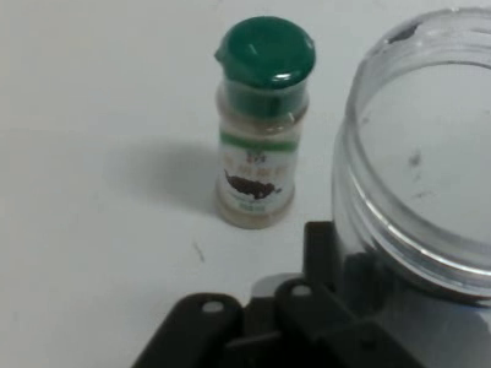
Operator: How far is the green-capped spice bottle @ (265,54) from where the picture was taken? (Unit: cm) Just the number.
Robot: 27.4
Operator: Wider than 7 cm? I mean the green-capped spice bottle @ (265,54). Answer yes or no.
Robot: no
